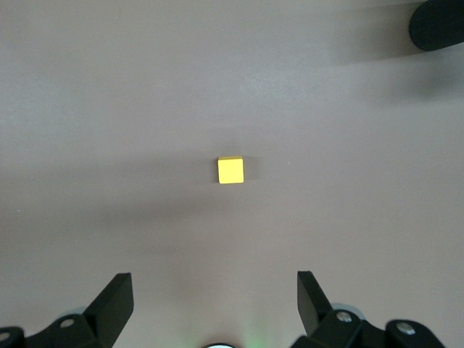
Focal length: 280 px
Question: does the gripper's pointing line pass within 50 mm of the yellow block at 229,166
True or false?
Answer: true

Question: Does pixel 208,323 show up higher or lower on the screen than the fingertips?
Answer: lower

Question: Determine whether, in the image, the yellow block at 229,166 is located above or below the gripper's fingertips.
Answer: above

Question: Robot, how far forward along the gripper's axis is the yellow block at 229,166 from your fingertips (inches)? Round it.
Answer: ~16 in

